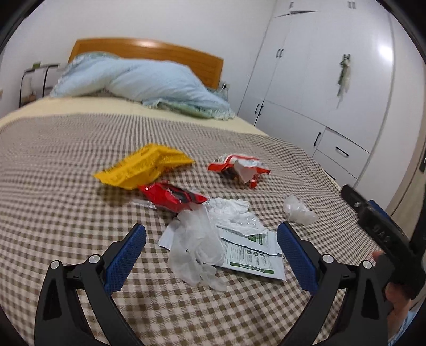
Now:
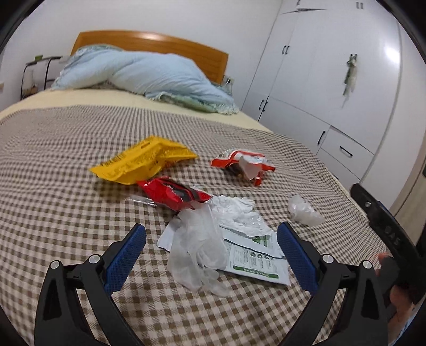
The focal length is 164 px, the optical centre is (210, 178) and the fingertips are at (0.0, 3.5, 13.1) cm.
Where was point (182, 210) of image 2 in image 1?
[180, 211]
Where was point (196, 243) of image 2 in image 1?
[194, 242]
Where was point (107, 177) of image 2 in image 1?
[110, 183]
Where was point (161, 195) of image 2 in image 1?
[161, 198]
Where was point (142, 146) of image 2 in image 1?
[141, 153]
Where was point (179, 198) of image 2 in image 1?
[178, 200]
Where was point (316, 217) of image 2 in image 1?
[311, 216]
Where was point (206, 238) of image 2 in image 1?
[204, 236]
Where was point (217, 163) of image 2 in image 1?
[214, 167]
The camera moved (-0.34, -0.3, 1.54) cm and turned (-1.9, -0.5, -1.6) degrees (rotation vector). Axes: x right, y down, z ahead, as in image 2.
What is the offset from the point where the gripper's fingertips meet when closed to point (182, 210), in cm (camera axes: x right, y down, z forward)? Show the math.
Match in image 1: (180, 211)
Lens distortion: small
Without the rotation = (180, 211) rotated by (1.9, 0.5, 1.6) degrees = (181, 205)
Parallax in y = 205 - 210 = -5 px, too small to triangulate
Estimated depth ~ 18.4 cm
Right of the camera ~ -3.3 cm
Down from the camera ~ 3.6 cm
From the fingertips = (right, down, depth) - fingertips = (-3.3, 3.6, 18.4) - (0.0, 3.5, 13.1) = (-3.3, 0.1, 5.3) cm
If I closed now, would that point be between the fingertips? no
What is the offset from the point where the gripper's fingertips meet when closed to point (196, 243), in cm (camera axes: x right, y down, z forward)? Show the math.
Match in image 1: (194, 242)
Lens distortion: small
Without the rotation = (194, 242) rotated by (1.9, 0.5, 1.6) degrees = (194, 235)
Parallax in y = 235 - 243 = -8 px, too small to triangulate
Estimated depth ~ 15.8 cm
Right of the camera ~ -1.5 cm
Down from the camera ~ 6.6 cm
From the fingertips = (right, down, depth) - fingertips = (-1.5, 6.6, 15.8) - (0.0, 3.5, 13.1) = (-1.5, 3.1, 2.7) cm
If I closed now, would that point be between the fingertips? no
